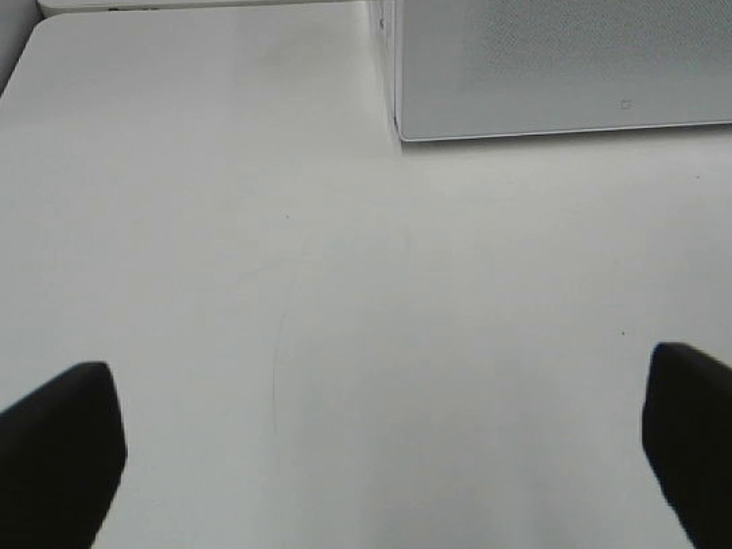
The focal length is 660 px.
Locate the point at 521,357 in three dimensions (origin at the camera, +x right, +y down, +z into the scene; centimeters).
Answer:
(9.6, 5.1, 41.2)

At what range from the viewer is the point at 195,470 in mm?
374

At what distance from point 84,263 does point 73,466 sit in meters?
0.40

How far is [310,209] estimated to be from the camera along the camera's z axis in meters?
0.50

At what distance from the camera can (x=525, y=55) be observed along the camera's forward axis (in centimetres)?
46.8

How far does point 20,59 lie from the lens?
2.087ft

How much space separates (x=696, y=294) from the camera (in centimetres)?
43.6

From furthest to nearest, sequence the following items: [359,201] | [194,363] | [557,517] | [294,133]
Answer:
[294,133] → [359,201] → [194,363] → [557,517]

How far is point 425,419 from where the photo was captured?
388 mm

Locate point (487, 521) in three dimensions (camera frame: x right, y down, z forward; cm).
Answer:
(6.4, 12.8, 35.1)

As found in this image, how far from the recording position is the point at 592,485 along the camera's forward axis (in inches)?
14.20

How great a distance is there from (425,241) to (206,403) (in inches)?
7.27

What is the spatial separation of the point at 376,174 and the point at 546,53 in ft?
0.50

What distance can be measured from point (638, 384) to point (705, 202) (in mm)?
175

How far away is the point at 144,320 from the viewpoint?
1.439ft

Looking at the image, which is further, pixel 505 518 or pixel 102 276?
pixel 102 276

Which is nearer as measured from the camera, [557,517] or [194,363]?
[557,517]

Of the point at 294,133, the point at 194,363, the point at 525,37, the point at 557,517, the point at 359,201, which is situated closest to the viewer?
the point at 557,517

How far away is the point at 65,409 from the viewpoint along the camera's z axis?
0.10 meters

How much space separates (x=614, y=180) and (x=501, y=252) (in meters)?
0.12

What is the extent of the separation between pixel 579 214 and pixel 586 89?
9.7cm

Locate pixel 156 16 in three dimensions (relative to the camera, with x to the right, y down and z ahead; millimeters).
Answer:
(-212, -261, 676)

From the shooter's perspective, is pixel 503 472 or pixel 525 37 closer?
pixel 503 472
